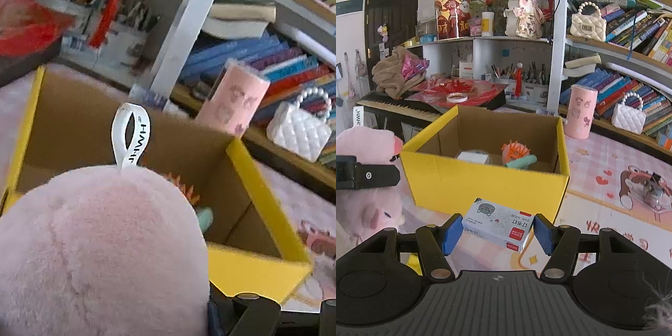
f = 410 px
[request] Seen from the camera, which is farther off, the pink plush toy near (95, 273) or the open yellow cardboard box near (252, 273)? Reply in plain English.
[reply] I'd go with the open yellow cardboard box.
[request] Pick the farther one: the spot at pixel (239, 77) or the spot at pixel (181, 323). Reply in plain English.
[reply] The spot at pixel (239, 77) is farther.
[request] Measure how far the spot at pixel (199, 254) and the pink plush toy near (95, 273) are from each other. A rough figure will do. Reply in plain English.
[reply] It's about 31 mm.
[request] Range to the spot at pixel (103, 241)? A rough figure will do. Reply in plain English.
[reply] Close to 103 mm.
